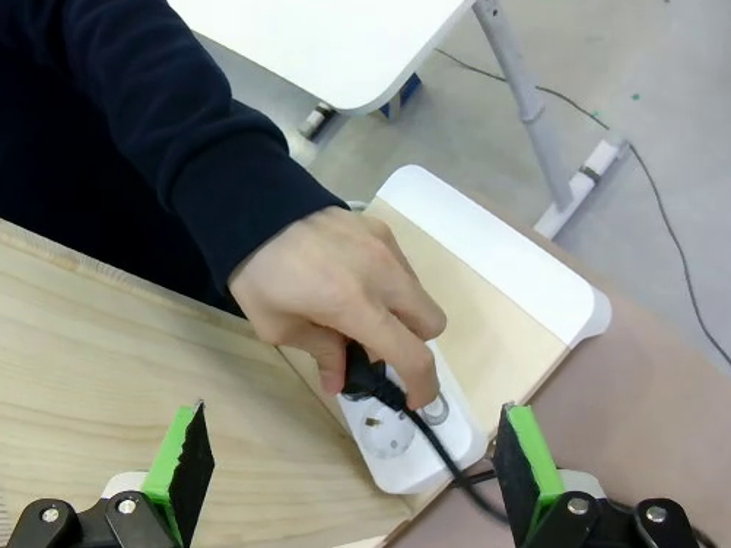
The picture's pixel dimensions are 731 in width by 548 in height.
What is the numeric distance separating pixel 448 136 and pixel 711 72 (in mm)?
870

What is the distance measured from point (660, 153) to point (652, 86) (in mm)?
238

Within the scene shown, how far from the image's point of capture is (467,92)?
1.661 metres

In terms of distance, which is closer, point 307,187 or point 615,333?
point 307,187

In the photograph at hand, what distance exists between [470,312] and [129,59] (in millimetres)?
278

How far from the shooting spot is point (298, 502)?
24.1 centimetres

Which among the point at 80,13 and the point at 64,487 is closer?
the point at 64,487

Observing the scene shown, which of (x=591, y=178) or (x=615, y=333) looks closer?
(x=615, y=333)

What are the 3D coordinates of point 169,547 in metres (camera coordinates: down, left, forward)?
(0.046, 0.032, 0.076)

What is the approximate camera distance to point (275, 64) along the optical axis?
0.683 m

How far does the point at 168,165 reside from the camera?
0.270 m

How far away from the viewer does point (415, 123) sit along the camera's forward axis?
1721 millimetres

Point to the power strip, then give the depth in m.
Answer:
[406, 439], 0.311 m

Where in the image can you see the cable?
[447, 458]

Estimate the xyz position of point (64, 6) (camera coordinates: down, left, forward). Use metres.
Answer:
(-0.191, 0.210, 0.298)

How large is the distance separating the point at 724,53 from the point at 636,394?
58.33 inches

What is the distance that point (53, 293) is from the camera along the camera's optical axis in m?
0.232

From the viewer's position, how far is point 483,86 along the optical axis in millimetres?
1643

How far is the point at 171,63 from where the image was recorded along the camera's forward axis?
0.278 metres
